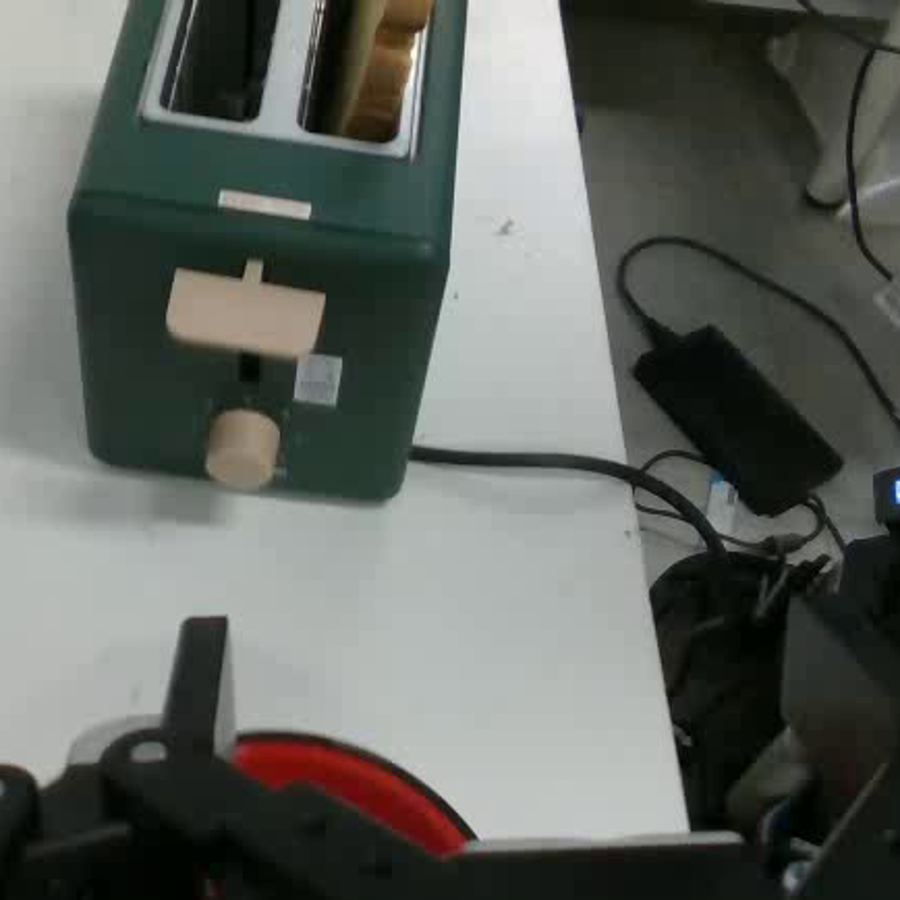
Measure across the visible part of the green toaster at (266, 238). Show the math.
True size: about 12.3 cm
Endpoints: (68, 224), (449, 252)
Apparent size = sqrt((449 - 68)^2 + (252 - 224)^2) = 382 px
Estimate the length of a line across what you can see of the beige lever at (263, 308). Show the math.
True size: about 4.8 cm
Endpoints: (171, 295), (321, 317)
Apparent size = sqrt((321 - 171)^2 + (317 - 295)^2) = 152 px
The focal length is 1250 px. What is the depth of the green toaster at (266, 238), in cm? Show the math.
Distance from the camera = focal length * true size / apparent size = 1250 * 12.3 / 382 = 40.2 cm
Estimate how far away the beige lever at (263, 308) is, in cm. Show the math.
Distance from the camera = focal length * true size / apparent size = 1250 * 4.8 / 152 = 39.5 cm
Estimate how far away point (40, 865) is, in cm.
12.2
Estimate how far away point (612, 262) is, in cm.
140.0
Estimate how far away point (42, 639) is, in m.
0.49
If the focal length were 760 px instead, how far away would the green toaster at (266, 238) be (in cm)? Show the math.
Distance from the camera = focal length * true size / apparent size = 760 * 12.3 / 382 = 24.5 cm
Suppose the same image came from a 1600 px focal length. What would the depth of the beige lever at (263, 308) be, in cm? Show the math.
Distance from the camera = focal length * true size / apparent size = 1600 * 4.8 / 152 = 50.5 cm
